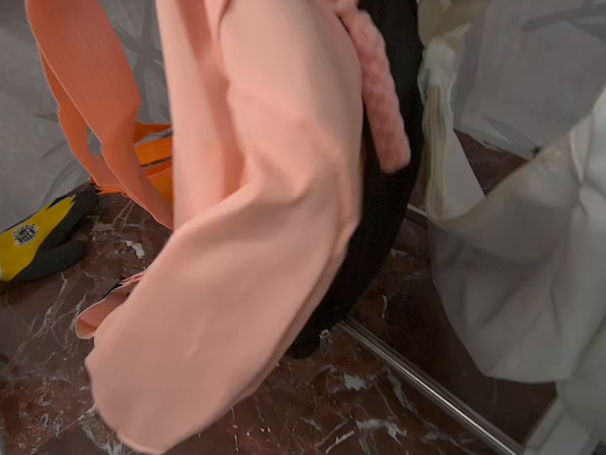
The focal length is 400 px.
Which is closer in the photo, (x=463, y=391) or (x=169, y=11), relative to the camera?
(x=169, y=11)

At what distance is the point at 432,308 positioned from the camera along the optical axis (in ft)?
1.502

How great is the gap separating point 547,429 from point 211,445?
0.276 m

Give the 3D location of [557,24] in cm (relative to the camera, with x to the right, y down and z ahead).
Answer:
(28.0, -21.4, 53.5)

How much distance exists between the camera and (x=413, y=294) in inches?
18.45

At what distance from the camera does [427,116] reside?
0.378m

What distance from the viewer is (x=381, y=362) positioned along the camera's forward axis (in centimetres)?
41.9

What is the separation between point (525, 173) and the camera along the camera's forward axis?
244mm

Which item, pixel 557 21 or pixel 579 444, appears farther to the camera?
pixel 557 21

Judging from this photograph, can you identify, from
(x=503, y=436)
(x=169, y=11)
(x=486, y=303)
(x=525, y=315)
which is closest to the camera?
(x=169, y=11)

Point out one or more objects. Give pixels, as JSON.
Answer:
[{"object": "bag", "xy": [254, 169]}]

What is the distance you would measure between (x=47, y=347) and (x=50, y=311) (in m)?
0.055

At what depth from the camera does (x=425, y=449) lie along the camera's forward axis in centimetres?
36.6

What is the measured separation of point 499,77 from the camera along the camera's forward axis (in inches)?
24.11

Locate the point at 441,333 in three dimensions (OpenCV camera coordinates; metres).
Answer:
(0.135, 0.101, 0.438)

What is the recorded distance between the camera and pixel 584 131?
201 millimetres

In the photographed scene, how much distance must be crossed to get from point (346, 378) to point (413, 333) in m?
0.084

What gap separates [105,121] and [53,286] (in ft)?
1.455
